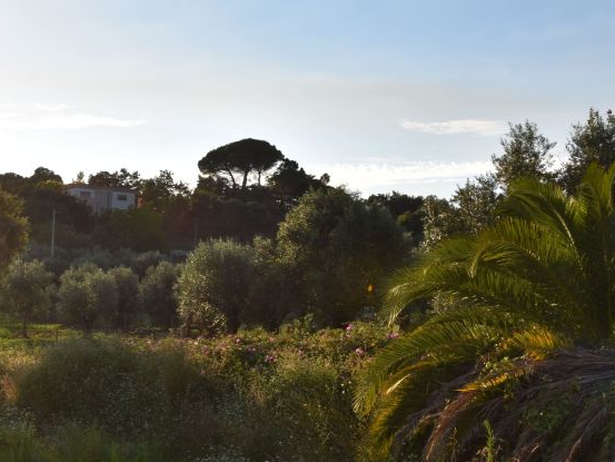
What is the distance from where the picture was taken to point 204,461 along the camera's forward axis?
10.3 meters

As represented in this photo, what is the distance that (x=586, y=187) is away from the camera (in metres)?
9.37

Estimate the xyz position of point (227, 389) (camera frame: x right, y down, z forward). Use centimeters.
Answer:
(-131, 259, 1328)

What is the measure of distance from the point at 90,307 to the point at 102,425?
1151 inches

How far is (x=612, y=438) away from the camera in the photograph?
6.67 metres

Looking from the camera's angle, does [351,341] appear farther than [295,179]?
No

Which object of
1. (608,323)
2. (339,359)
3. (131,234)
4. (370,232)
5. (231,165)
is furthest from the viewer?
(231,165)

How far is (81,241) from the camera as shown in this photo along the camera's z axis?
64568 mm

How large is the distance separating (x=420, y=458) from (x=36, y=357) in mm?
8565

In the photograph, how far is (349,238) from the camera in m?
25.2

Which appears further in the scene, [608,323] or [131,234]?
[131,234]

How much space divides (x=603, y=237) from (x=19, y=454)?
7.41 metres

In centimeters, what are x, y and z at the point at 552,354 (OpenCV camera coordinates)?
(228, 116, 789)

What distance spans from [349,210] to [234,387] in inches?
515

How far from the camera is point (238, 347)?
46.0 ft

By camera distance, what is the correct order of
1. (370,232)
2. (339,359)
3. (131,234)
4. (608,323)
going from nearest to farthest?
(608,323) < (339,359) < (370,232) < (131,234)

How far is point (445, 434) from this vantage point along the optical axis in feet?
25.8

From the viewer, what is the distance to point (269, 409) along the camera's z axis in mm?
11652

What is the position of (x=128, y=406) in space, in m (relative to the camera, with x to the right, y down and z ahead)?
(-2.82, 2.77, 12.61)

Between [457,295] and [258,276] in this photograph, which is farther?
[258,276]

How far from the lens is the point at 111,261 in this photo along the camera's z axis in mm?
55061

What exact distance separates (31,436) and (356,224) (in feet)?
51.4

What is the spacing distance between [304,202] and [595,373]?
19.8 meters
